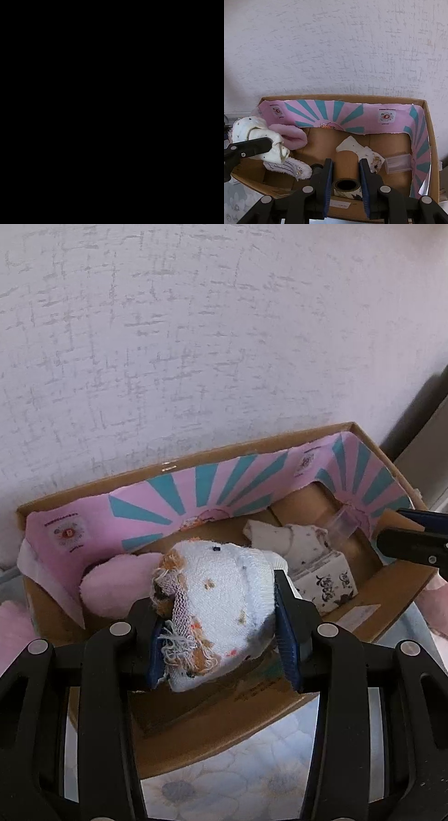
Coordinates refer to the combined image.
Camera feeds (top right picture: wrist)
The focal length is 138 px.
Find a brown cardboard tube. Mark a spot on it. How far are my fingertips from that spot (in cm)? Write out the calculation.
Where the fingertips would meet: pixel (345, 164), depth ≈ 12.9 cm
Brown cardboard tube: pixel (346, 168), depth ≈ 10.9 cm
Forward = object depth - fingertip depth = 10.9 - 12.9 = -2.0 cm
Right of the fingertips ≈ 0.0 cm
Down from the fingertips ≈ -0.3 cm
Total distance = √(forward² + right² + down²) = √((-2.0)² + 0.0² + (-0.3)²) = 2.0 cm
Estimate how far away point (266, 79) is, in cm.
22.8
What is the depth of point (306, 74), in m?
0.209
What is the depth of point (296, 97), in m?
0.239
